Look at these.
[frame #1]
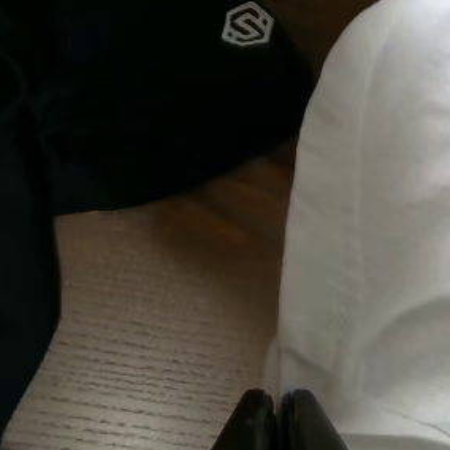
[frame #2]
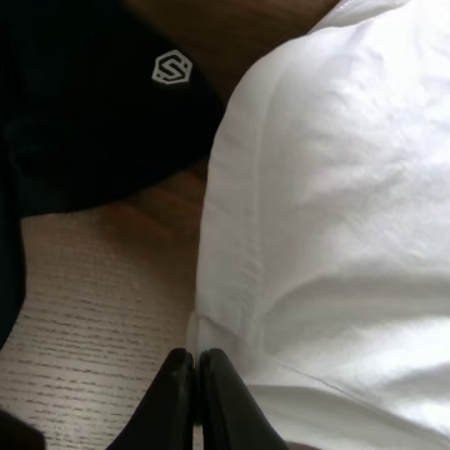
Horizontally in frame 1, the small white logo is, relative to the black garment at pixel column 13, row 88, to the right.
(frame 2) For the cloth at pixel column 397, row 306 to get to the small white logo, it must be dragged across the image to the left.
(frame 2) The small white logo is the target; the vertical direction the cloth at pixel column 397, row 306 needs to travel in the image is up.
